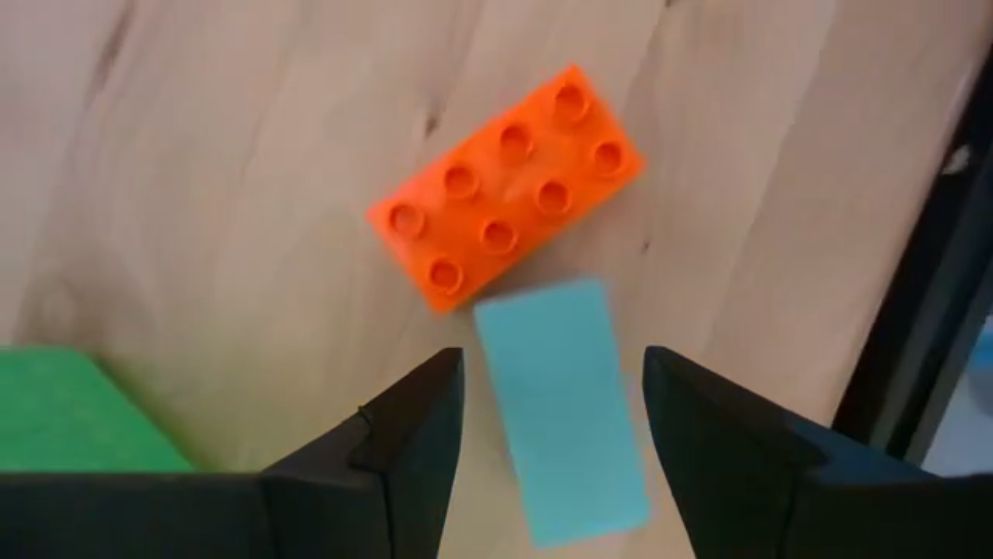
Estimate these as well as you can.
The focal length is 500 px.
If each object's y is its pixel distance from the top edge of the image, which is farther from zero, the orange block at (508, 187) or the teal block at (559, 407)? the teal block
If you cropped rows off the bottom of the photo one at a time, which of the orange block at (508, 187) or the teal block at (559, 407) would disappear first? the teal block
